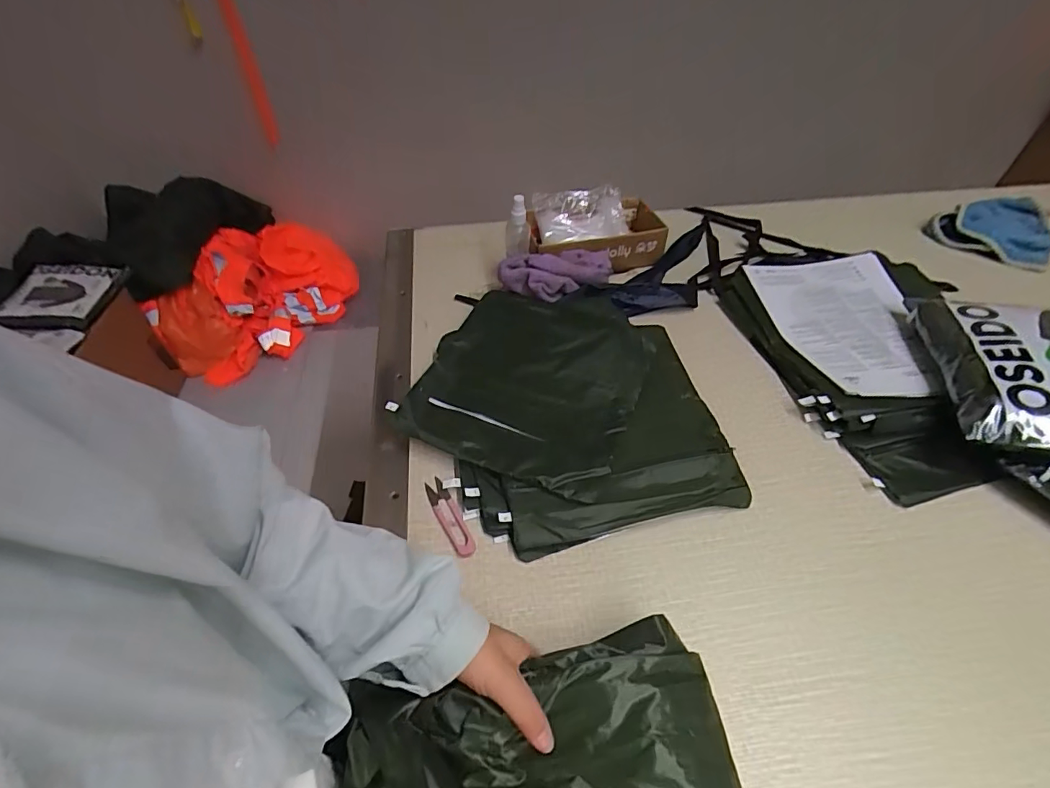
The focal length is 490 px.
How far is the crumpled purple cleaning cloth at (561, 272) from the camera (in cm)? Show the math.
Edges: (499, 280), (611, 272)
True size ≈ 17.4 cm
Apparent size = √((611 − 499)² + (280 − 272)²) = 112 px
Depth = focal length × true size / apparent size = 490 × 17.4 / 112 = 76.1 cm
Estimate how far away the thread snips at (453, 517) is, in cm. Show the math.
Edges: (429, 484), (469, 557)
True size ≈ 9.1 cm
Apparent size = √((469 − 429)² + (557 − 484)²) = 83 px
Depth = focal length × true size / apparent size = 490 × 9.1 / 83 = 53.7 cm
